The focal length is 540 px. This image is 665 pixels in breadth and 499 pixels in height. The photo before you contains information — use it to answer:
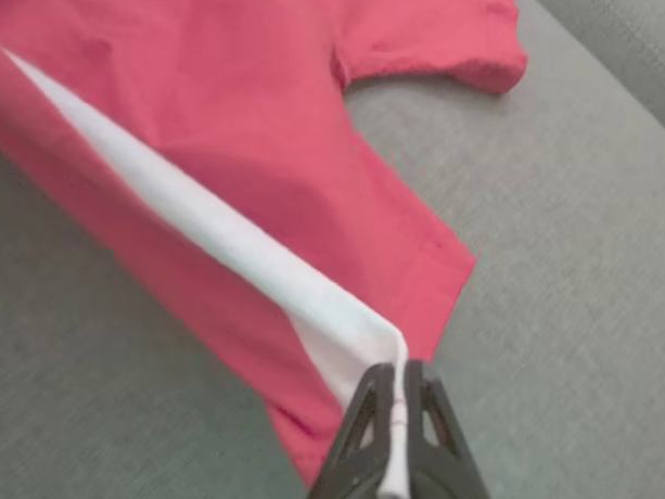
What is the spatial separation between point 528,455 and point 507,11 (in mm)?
243

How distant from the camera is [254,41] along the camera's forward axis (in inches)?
7.75

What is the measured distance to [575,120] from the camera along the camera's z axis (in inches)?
11.64

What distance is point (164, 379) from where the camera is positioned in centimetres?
17.0

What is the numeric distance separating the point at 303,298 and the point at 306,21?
0.415ft

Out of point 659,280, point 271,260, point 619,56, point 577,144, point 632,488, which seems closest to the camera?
point 271,260

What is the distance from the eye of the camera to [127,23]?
21.2 centimetres

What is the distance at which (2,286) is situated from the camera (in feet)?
0.581

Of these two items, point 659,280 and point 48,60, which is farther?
point 659,280

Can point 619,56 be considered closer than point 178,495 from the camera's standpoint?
No

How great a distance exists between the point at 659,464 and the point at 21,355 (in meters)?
0.232

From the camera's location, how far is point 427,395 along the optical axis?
92mm

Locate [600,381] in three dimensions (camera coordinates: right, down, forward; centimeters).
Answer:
(11.0, 5.3, 20.4)

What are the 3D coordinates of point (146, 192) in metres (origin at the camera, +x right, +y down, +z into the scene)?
(-0.040, -0.012, 0.124)

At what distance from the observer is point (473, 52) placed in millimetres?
271

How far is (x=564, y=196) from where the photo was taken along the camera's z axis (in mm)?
255

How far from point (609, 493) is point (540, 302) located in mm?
80

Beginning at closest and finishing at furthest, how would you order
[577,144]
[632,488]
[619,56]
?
[632,488] < [577,144] < [619,56]

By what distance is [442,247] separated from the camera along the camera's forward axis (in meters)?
0.204

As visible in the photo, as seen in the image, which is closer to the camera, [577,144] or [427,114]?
[427,114]

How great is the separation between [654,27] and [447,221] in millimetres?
380

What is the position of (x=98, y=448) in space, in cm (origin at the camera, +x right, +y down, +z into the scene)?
(-6.9, 5.9, 15.8)

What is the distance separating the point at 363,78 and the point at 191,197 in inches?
6.03
